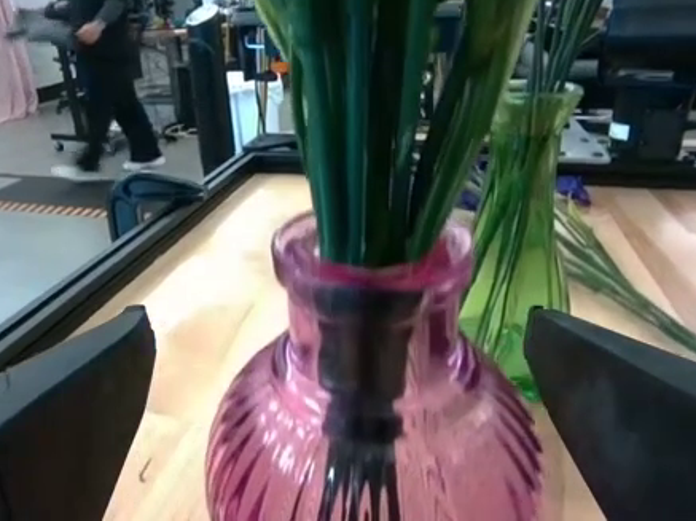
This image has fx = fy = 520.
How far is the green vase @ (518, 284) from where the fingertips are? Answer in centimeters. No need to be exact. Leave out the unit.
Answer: 13
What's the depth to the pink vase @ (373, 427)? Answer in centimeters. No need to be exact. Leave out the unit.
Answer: 10
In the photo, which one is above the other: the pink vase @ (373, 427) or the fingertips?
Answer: the fingertips
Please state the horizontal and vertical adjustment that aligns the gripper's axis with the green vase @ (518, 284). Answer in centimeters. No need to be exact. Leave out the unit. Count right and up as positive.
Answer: 8, -3
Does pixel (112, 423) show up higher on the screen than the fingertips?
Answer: no
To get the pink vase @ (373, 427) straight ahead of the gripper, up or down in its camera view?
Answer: down
